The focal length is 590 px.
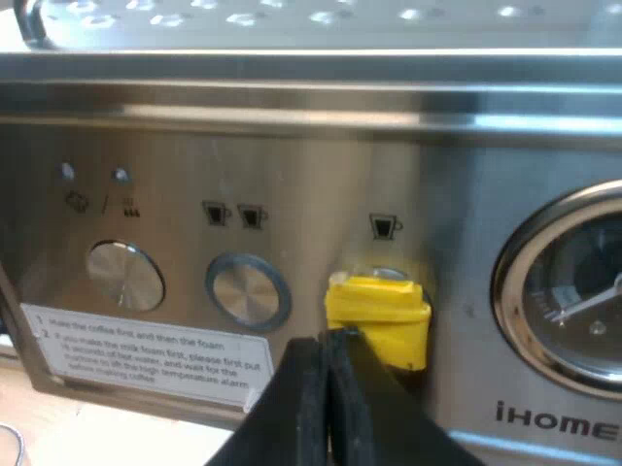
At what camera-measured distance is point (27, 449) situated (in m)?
0.456

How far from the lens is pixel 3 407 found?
1.618 feet

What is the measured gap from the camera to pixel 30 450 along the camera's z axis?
454mm

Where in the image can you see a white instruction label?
(146, 361)

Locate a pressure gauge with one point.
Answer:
(573, 292)

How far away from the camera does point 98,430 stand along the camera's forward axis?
0.466 m

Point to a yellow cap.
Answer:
[377,311]

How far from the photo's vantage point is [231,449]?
0.073 m

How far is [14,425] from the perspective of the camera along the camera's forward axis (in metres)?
0.476

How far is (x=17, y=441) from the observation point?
1.516ft

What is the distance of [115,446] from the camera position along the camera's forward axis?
0.452m
